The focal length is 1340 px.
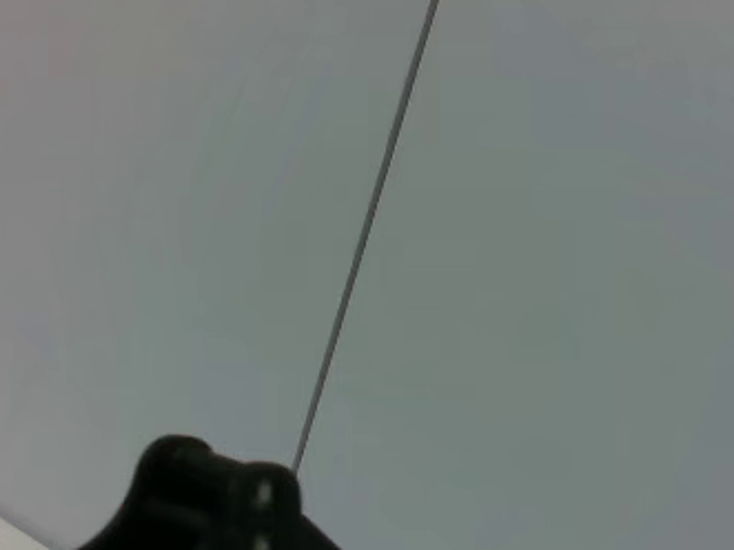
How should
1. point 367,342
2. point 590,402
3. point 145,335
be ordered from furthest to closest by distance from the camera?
point 145,335
point 367,342
point 590,402

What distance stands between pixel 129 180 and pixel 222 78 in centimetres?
7.5

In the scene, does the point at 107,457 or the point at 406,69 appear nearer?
the point at 406,69

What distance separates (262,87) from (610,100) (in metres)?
0.17

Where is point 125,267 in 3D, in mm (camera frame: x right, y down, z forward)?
(-117, -4, 648)

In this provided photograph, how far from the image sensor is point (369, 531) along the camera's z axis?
1.830 feet

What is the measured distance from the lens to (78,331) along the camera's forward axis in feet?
2.19

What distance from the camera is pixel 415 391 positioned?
0.55 m

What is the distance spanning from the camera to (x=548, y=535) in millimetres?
507

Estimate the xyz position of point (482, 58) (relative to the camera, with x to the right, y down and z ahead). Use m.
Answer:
(0.045, -0.085, 0.532)

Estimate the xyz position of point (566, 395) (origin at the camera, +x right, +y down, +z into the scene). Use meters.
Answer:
(0.075, 0.046, 0.505)

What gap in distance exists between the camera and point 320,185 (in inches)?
22.65

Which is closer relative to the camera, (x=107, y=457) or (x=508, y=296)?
(x=508, y=296)

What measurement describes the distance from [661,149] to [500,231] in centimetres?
7.2

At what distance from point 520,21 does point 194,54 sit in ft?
0.56

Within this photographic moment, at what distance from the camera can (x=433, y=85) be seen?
21.48 inches

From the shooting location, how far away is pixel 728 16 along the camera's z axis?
47.1cm

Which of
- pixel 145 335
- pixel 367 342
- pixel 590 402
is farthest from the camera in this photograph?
pixel 145 335

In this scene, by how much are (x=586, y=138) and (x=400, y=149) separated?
0.09m

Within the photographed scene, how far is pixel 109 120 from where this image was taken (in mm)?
657

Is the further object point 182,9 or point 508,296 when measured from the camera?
point 182,9

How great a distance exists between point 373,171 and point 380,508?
14.0cm

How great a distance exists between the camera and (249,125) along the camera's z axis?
601mm
